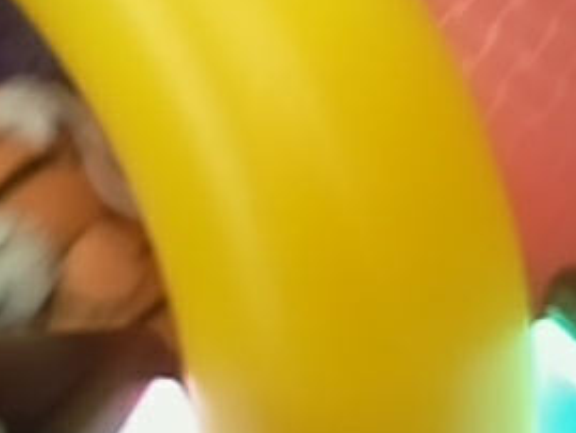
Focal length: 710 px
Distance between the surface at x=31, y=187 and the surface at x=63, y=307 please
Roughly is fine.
2 cm
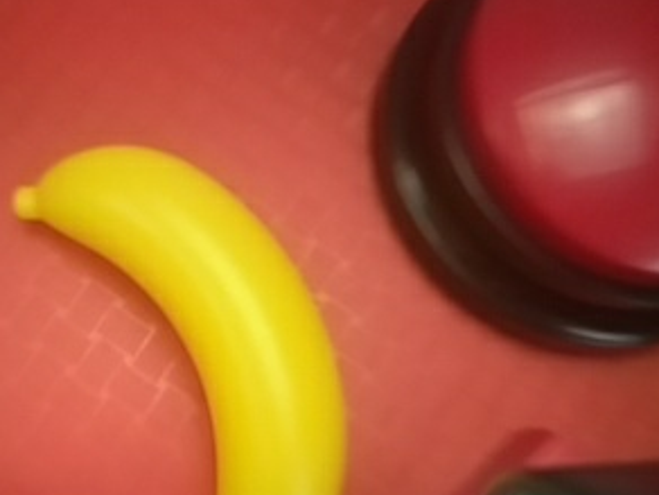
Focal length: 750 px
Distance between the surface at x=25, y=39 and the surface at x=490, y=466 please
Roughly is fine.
13 cm
